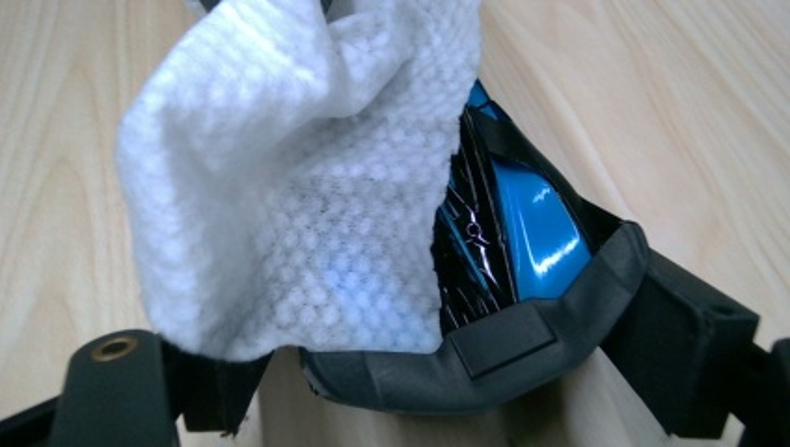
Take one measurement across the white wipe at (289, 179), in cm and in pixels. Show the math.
Physical size ≈ 4.9 cm
Edges: (122, 179), (446, 179)
Apparent size = 446 - 122 = 324 px
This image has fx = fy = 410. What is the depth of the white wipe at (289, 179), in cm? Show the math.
Depth = focal length × physical size / apparent size = 410 × 4.9 / 324 = 6.2 cm
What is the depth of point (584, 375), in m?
0.10
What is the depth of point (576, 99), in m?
0.14
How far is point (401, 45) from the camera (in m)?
0.07
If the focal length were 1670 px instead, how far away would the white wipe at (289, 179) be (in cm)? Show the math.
Depth = focal length × physical size / apparent size = 1670 × 4.9 / 324 = 25.3 cm
